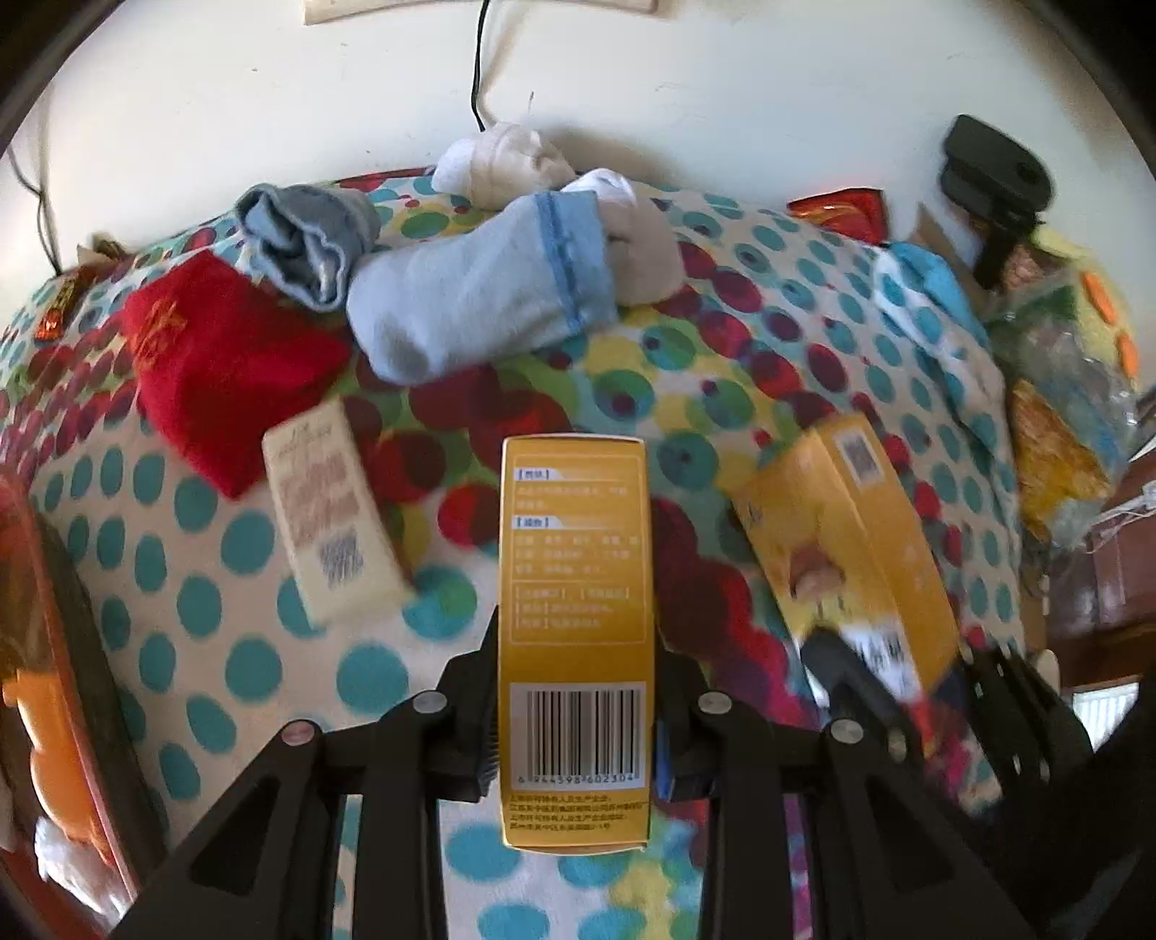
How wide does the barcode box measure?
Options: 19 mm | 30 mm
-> 30 mm
